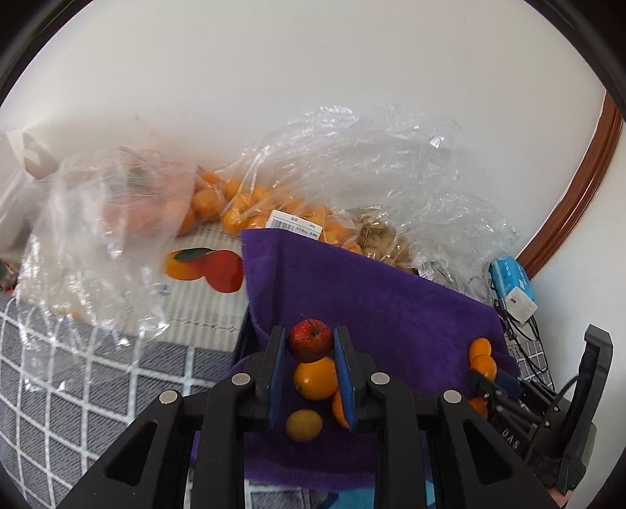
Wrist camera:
Measured from the camera, the spot at (x=424, y=218) is 29.7 cm away.
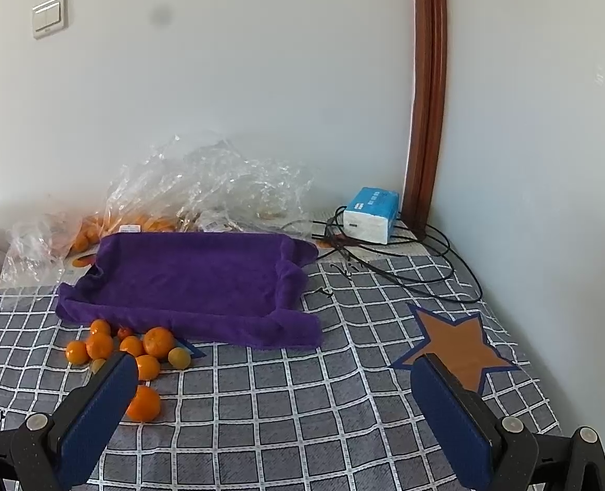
Measured from the camera, the spot at (x=5, y=355) is 30.4 cm away.
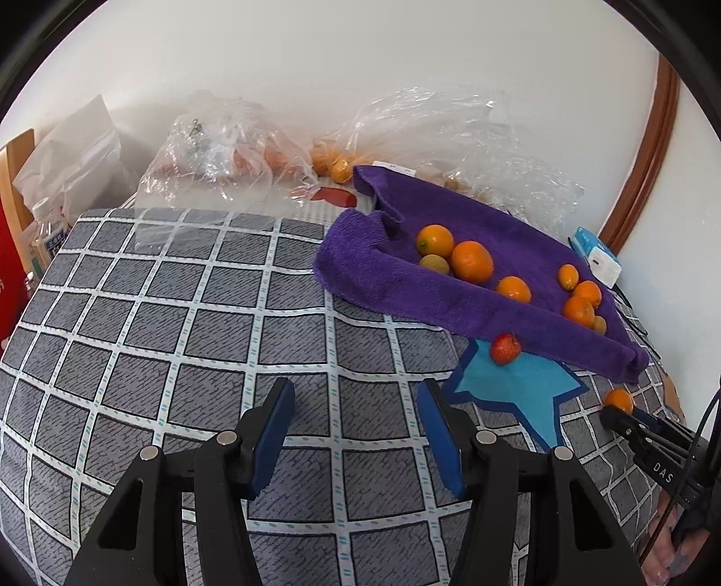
Measured from the camera, the spot at (x=306, y=298) is 17.3 cm away.
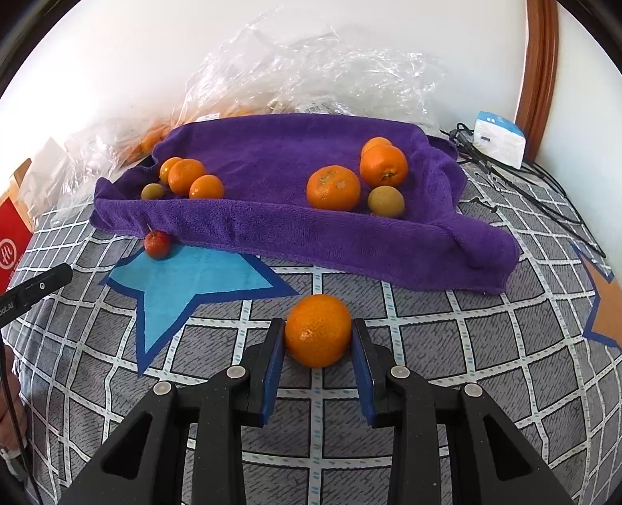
Measured from the camera, the spot at (x=501, y=362) is 10.1 cm away.
